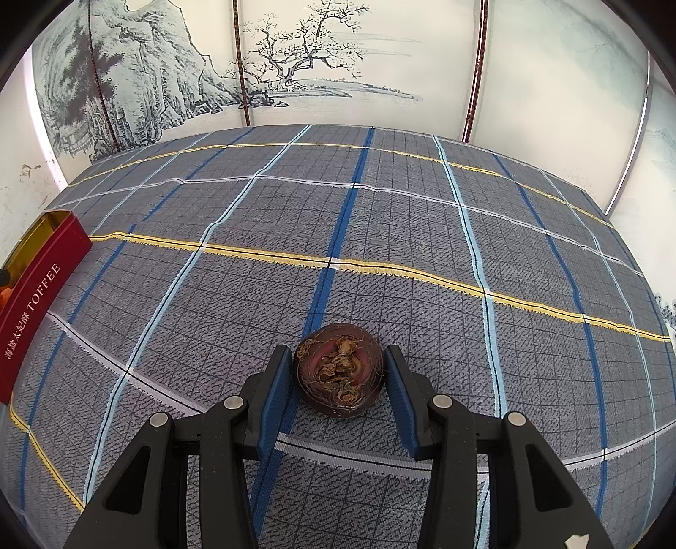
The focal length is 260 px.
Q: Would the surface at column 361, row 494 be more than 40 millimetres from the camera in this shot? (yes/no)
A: Yes
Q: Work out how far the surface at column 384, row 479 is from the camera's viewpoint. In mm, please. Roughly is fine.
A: 90 millimetres
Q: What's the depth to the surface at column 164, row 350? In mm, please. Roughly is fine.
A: 127 millimetres
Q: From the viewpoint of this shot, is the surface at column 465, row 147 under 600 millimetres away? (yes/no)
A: Yes
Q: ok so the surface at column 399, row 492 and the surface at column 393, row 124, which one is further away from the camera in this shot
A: The surface at column 393, row 124
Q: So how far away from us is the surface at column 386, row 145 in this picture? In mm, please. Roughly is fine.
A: 309 millimetres
